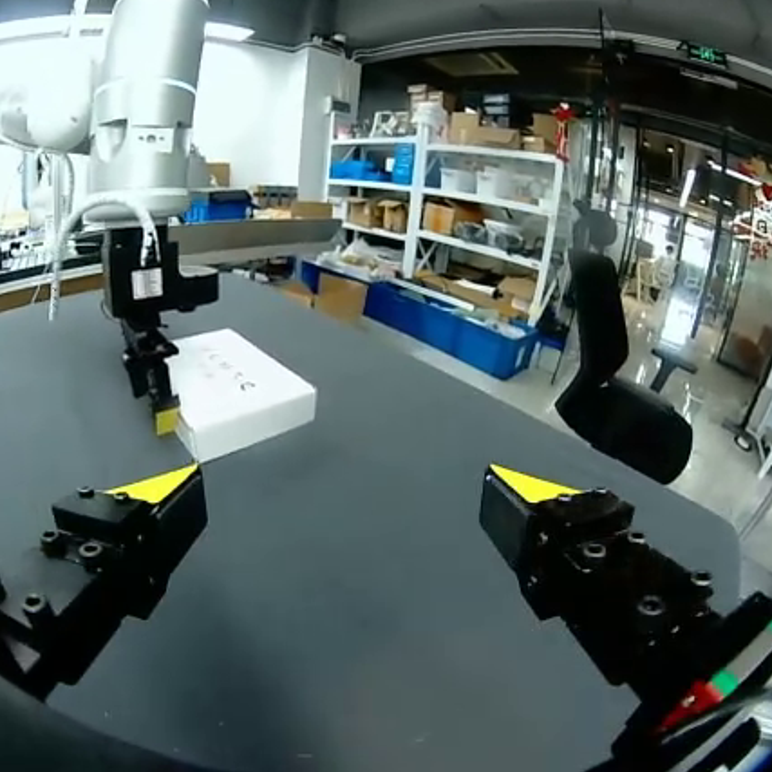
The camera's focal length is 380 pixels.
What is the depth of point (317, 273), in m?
2.902
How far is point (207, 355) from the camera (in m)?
0.451
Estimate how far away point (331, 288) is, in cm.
233.0
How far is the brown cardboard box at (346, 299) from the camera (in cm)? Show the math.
Actual size ~ 29.3 cm
Opposite edges: (319, 292), (364, 305)
Apparent size = sqrt((364 - 319)**2 + (305 - 292)**2) = 47 px
Distance = focal length * actual size / apparent size = 380 * 29.3 / 47 = 236.9 cm
